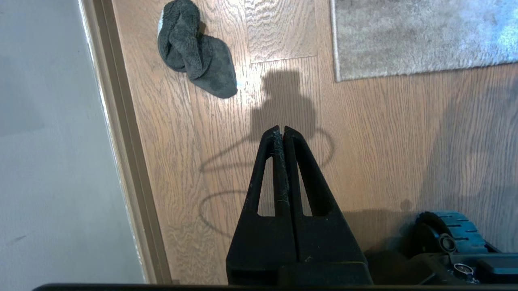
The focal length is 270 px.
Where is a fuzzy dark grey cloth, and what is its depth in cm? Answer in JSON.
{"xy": [195, 53], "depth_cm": 43.2}
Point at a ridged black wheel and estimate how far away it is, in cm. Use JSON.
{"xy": [438, 222], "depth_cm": 48.3}
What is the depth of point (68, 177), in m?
0.368
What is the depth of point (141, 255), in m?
0.529
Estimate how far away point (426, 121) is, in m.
0.517
